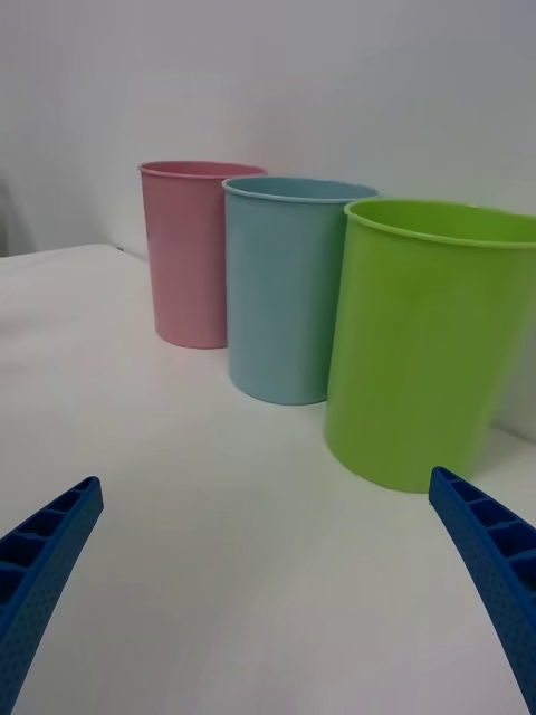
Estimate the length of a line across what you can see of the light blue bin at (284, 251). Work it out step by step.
True size ≈ 26.4 cm
Edge pixels: (286, 404), (301, 179)
Size in pixels = √((301 - 286)² + (404 - 179)²) = 225 px
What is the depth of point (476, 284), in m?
0.286
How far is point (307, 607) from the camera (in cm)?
28.8
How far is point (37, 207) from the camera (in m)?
1.246
